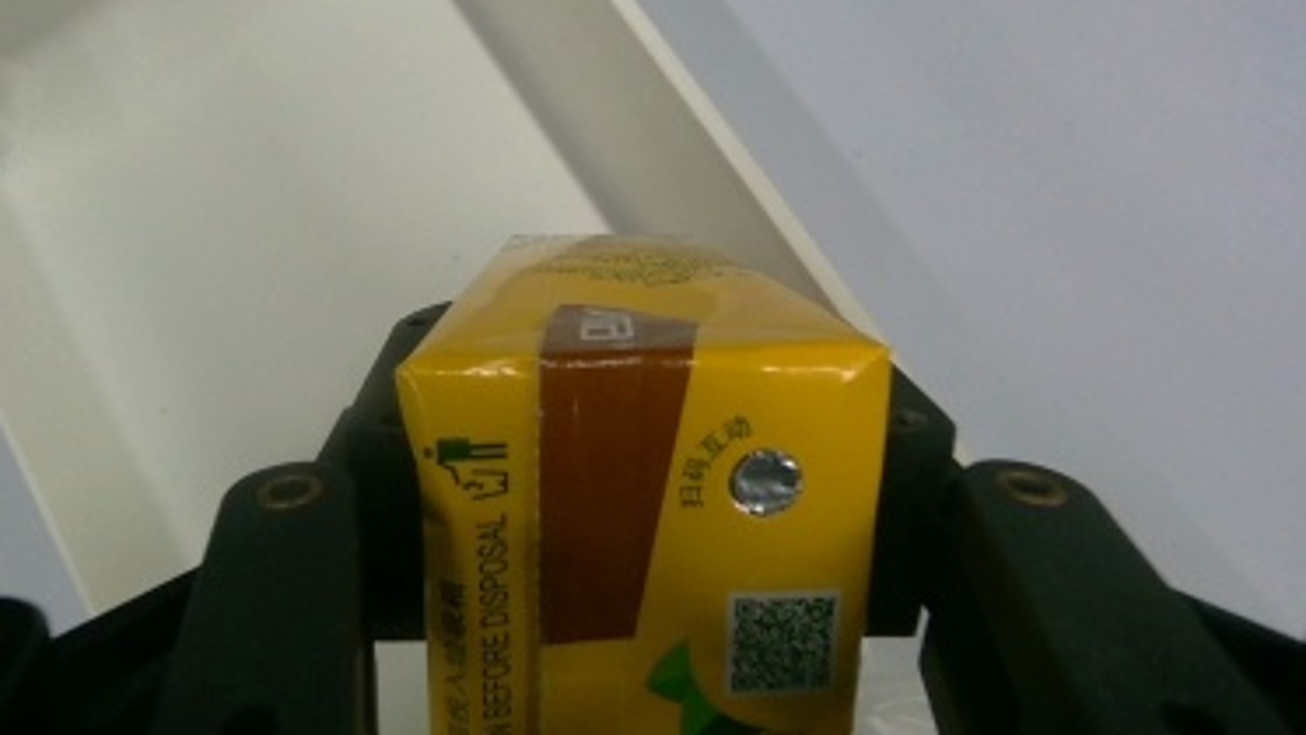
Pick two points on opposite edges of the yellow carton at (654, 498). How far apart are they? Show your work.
True size ≈ 4.1 cm
Edge pixels: (425, 498), (873, 498)
Apparent size = 873 - 425 = 448 px
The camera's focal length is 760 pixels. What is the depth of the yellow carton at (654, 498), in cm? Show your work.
Distance = focal length * true size / apparent size = 760 * 4.1 / 448 = 7.0 cm
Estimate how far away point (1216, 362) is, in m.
0.223
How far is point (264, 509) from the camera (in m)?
0.069
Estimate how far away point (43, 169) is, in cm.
26.6
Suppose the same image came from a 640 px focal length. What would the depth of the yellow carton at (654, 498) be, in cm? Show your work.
Distance = focal length * true size / apparent size = 640 * 4.1 / 448 = 5.9 cm
